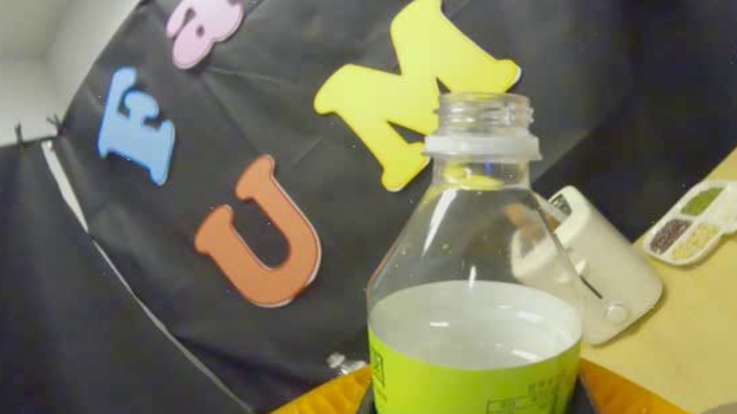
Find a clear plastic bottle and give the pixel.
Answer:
(471,397)

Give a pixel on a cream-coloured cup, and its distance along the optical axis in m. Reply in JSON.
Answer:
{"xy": [608, 263], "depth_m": 0.432}

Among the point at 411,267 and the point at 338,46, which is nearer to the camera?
the point at 411,267

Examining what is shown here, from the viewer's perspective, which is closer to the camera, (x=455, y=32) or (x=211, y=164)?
(x=455, y=32)

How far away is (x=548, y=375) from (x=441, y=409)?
0.028 meters

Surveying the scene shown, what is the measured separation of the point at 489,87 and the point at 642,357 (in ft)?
1.879

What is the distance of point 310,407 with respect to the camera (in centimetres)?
11.3

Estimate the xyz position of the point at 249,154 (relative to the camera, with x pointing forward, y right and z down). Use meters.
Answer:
(0.944, -0.275, -0.132)

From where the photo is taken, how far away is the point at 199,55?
970 mm

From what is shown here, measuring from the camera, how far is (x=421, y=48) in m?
0.771

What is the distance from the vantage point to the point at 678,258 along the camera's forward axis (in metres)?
0.438

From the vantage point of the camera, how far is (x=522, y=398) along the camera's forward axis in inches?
3.51

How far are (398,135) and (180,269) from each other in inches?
27.06

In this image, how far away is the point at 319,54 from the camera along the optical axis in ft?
2.812

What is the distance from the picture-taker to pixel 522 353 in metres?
0.090

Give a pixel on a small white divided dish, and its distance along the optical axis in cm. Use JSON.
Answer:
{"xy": [700, 221], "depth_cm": 45.1}

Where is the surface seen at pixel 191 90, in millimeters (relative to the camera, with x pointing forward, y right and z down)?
(991, -464, -325)

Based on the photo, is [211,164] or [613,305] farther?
[211,164]

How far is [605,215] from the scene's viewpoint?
2.219 ft

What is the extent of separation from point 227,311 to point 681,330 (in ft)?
3.121
